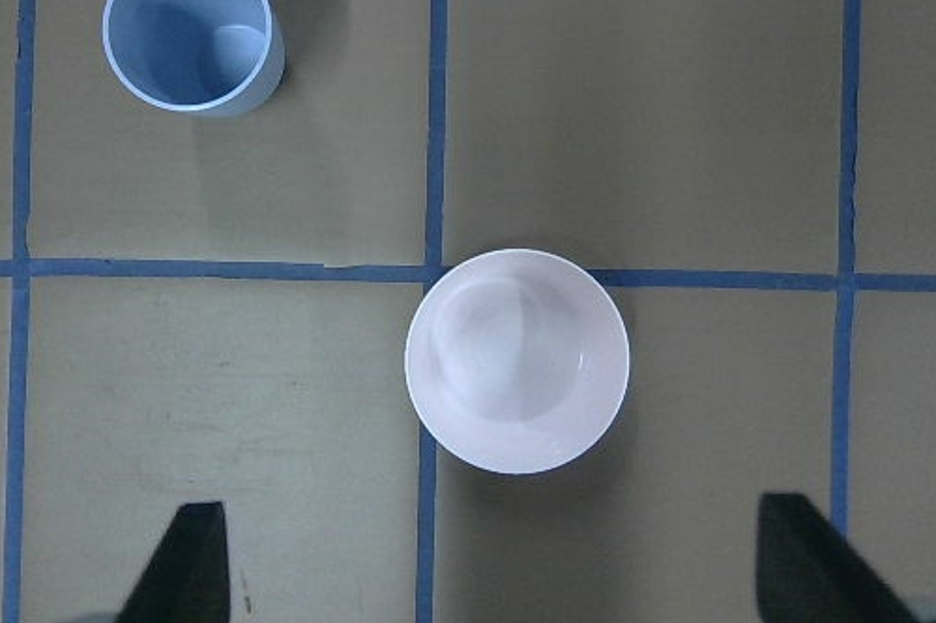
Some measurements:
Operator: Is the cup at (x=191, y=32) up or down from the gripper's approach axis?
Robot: up
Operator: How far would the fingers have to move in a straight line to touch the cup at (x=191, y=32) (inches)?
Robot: about 15.5 inches
